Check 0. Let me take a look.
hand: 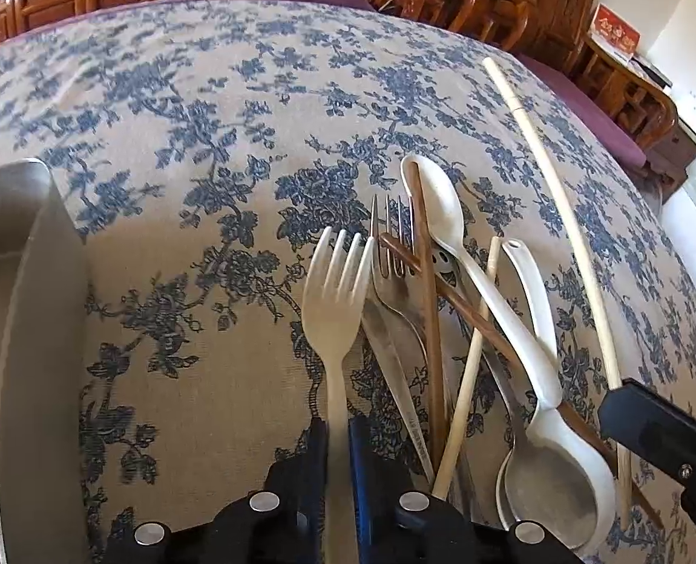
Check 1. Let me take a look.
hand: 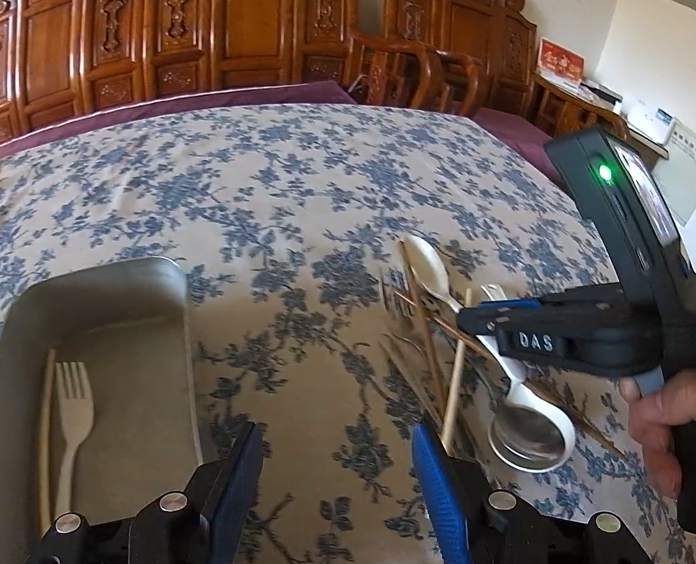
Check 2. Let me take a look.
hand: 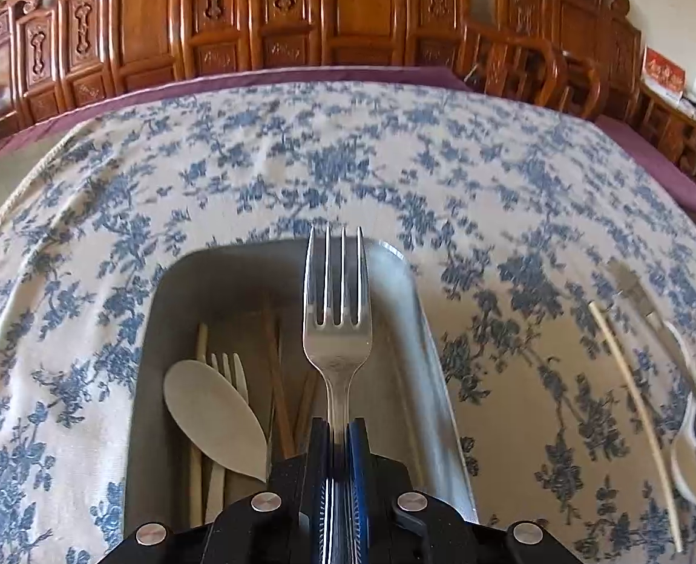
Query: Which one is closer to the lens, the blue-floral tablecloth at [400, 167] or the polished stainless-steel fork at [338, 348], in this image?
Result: the polished stainless-steel fork
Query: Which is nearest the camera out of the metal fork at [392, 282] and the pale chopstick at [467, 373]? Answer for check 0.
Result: the pale chopstick
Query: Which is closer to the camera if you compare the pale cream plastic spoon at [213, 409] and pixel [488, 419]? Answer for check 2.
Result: the pale cream plastic spoon at [213, 409]
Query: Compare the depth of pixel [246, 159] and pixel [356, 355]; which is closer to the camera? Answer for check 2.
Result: pixel [356, 355]
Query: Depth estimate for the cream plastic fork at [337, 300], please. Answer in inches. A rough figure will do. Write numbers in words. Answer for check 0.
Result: six inches
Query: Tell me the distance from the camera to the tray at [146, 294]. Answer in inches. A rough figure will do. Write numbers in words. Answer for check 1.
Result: eight inches
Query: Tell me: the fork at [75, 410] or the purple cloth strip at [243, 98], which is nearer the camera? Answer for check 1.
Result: the fork
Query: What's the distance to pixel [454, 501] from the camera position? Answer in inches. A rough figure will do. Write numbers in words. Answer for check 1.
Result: three inches
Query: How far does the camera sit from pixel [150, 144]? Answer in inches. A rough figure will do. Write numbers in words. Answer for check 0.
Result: eight inches
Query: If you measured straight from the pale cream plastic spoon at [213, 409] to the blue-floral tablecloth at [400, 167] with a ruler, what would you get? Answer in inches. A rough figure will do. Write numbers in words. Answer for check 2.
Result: eleven inches
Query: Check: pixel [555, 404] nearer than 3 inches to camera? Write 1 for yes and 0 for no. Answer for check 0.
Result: 0
